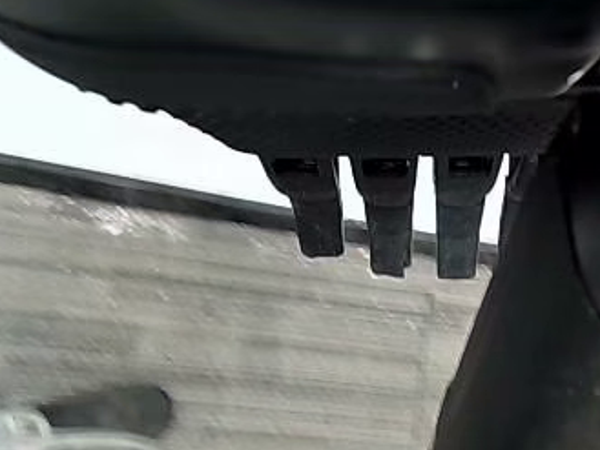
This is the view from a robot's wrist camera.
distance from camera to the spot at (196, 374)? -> About 580 millimetres.
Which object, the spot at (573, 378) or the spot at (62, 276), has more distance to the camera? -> The spot at (62, 276).
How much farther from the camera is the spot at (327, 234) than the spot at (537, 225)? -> About 95 millimetres.
